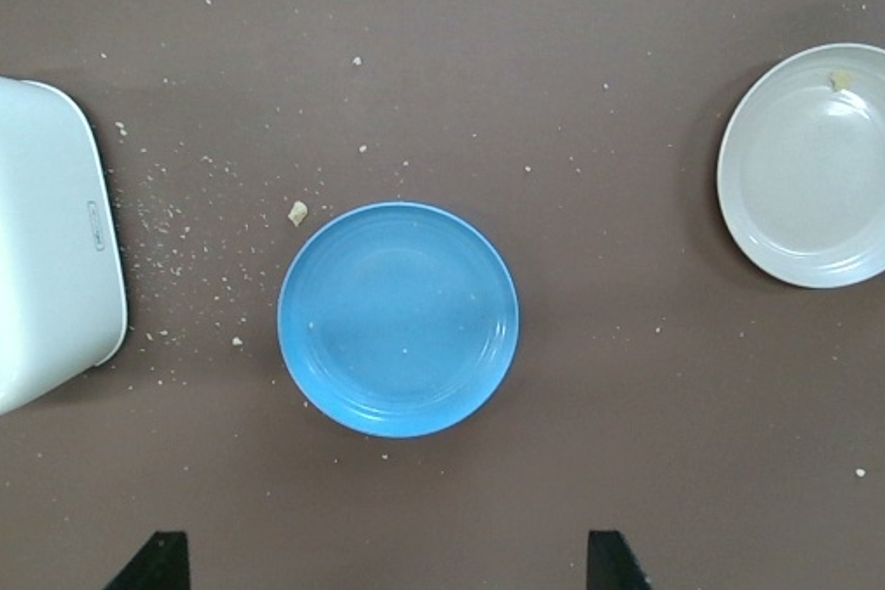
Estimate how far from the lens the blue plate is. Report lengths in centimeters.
57.5 centimetres
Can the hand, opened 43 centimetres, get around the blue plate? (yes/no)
Yes
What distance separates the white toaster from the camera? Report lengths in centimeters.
41.5 centimetres
